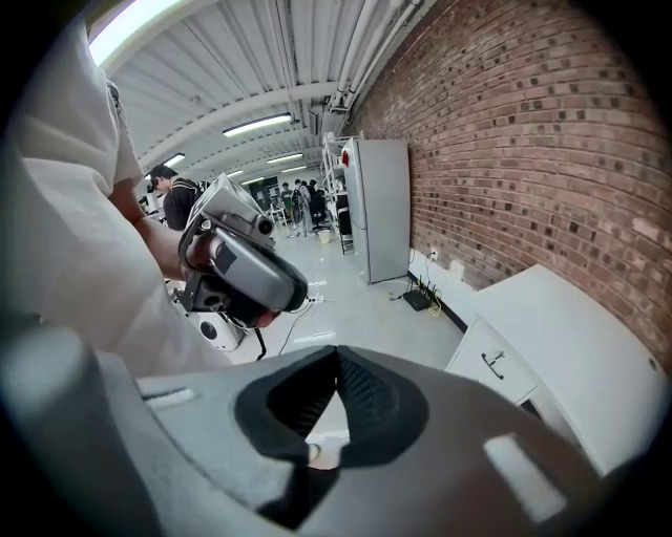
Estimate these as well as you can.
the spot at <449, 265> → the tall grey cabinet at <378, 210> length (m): 0.85
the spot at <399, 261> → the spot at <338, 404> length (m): 1.56
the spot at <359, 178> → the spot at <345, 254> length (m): 1.52
